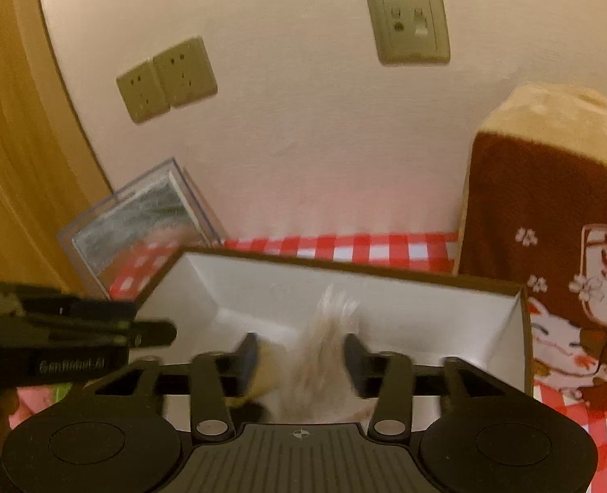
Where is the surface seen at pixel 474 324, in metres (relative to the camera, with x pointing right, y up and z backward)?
(0.146, -0.064, -0.223)

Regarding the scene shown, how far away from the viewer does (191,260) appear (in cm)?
33.4

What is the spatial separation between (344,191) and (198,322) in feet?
0.874

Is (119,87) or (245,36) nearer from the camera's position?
(245,36)

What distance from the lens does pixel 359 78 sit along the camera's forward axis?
0.319 meters

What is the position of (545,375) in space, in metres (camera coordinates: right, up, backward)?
(0.233, -0.117, -0.200)

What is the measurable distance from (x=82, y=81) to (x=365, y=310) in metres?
0.578

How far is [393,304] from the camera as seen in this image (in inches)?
9.80

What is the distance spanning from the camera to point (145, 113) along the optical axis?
400 millimetres

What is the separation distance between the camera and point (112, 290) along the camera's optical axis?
1.285ft

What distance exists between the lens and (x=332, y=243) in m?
0.453

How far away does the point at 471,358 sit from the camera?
0.254 meters

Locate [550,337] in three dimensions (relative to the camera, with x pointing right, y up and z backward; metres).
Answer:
(0.209, -0.072, -0.183)

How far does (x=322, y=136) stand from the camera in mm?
380

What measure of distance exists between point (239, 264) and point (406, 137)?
25.5 centimetres

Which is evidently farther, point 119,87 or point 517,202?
point 119,87

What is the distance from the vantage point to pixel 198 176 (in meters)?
0.462

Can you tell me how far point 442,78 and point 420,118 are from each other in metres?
0.060

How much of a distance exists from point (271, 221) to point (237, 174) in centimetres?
9.5

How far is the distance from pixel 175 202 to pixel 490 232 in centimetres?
41.3

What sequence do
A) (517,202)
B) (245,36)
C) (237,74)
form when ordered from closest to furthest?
(517,202) < (245,36) < (237,74)

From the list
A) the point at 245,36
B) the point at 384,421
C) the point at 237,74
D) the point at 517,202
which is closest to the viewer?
the point at 384,421

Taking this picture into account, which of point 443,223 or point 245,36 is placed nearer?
point 245,36
